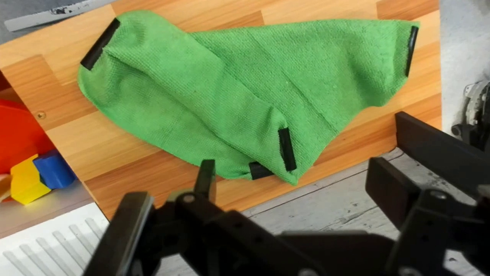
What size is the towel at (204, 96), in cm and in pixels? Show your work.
Real span ≈ 28.3 cm
Endpoints: (82, 92), (384, 104)
Span in the image = √((384 − 82)² + (104 − 92)²) = 302 px
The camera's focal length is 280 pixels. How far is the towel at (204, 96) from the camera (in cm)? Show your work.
Depth = focal length × real span ÷ span in the image = 280 × 28.3 ÷ 302 = 26.2 cm
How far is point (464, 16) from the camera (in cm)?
88.3
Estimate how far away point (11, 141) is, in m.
0.318
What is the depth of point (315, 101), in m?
0.279
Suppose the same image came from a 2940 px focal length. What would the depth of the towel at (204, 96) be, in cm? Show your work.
Depth = focal length × real span ÷ span in the image = 2940 × 28.3 ÷ 302 = 275.5 cm
